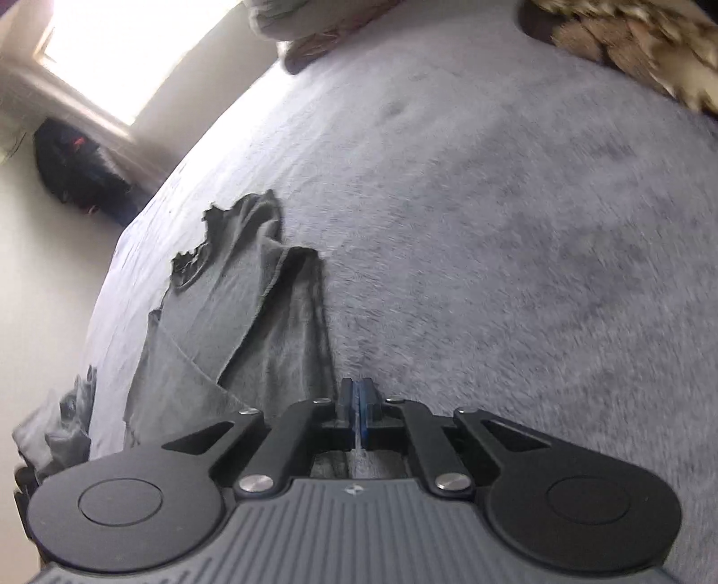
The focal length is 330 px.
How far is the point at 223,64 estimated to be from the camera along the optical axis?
6.004 feet

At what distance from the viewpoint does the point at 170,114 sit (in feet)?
6.574

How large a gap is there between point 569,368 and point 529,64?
23.3 centimetres

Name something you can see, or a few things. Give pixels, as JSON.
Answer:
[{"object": "dark bag", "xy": [76, 166]}]

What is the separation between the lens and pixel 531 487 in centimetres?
5.0

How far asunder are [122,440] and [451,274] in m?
0.491

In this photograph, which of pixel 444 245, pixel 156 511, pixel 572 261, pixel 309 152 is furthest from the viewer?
pixel 309 152

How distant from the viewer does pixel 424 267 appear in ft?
0.568

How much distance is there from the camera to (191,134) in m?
2.176

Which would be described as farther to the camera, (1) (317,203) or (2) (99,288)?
(2) (99,288)

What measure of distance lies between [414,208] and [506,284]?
0.085 m

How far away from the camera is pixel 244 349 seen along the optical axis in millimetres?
241

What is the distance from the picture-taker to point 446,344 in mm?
145

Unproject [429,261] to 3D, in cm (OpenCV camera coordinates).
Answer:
(4.0, -2.2, 17.2)

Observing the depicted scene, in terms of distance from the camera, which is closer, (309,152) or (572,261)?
(572,261)

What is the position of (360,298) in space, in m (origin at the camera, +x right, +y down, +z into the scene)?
(0.004, -0.003, 0.194)

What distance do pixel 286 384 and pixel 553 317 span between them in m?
0.150

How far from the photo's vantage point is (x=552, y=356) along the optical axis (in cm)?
11.1
